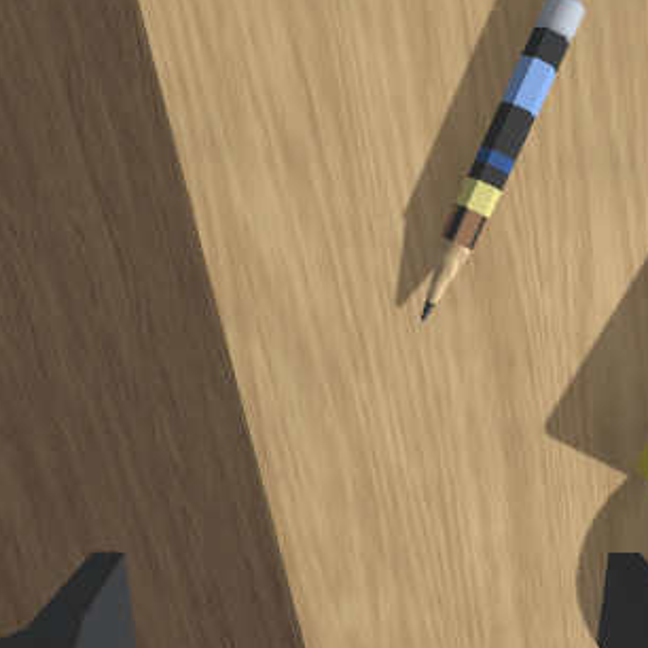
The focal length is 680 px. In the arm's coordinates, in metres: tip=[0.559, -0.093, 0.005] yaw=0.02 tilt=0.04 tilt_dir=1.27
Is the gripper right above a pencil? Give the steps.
Pencil: pixel (505, 138)
Where the gripper would land: (366, 441)
Error right in the image ~ 0.037 m
Error up in the image ~ 0.092 m
Image right, in the arm's axes = (cos(yaw), sin(yaw)) = (cos(0.02), sin(0.02)) = (1.000, 0.020)
Image up, in the arm's axes = (-sin(yaw), cos(yaw)) = (-0.020, 1.000)
Move = error right * image right + error up * image up = 0.037 * (1.000, 0.020) + 0.092 * (-0.020, 1.000) = (0.035, 0.093) m
Goal = tip + move = (0.559, -0.093) + (0.035, 0.093) = (0.594, 0.000) m
Distance to move = sqrt(0.035**2 + 0.093**2) = 0.099 m
Lined up (within 0.02 m)? 0.099 >= 0.02, so no
